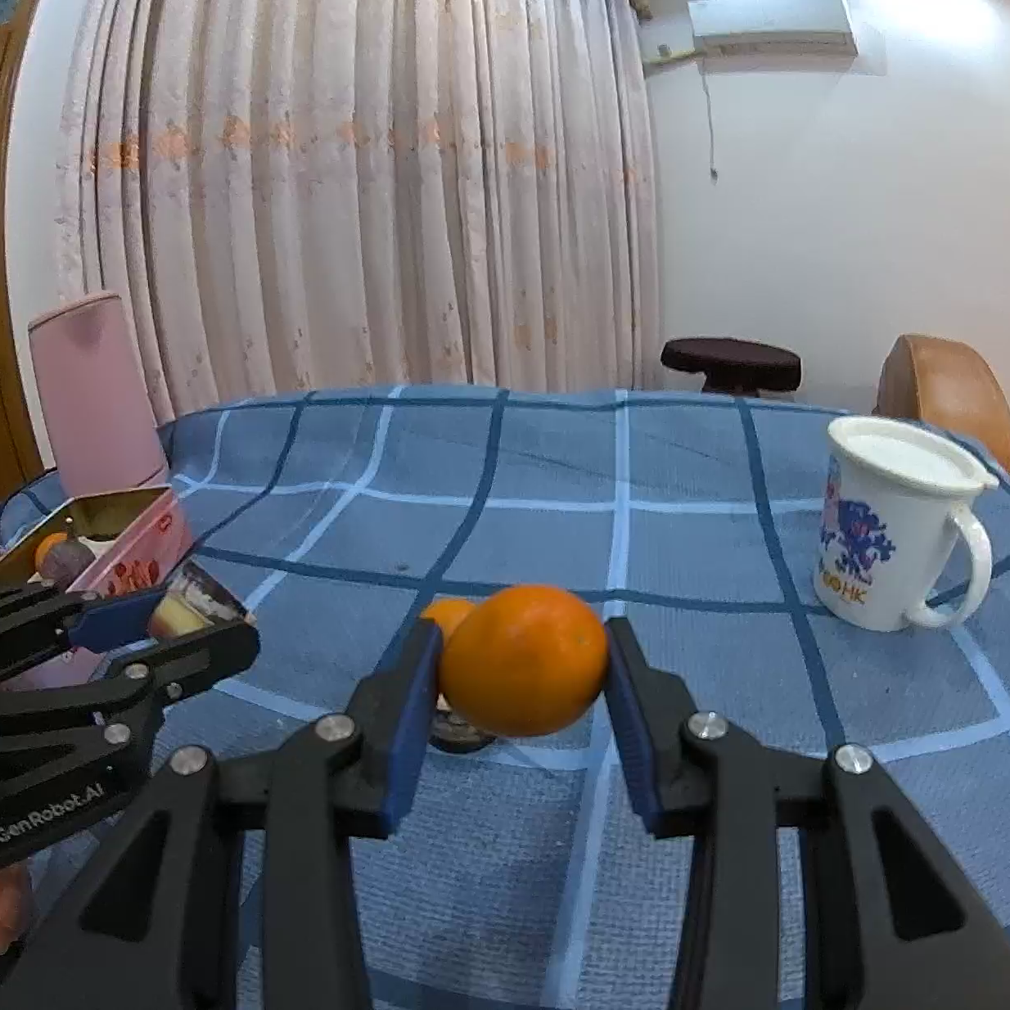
- I need the width of the orange at (x=525, y=664). Give it in inches.
- 1.3 in
- Please identify which of the orange at (x=525, y=664) and the cloth at (x=370, y=502) is nearest the camera.
- the orange
- How far are the white printed mug at (x=902, y=487) and the orange at (x=525, y=664) from each other? Give it in inches.
- 7.9 in
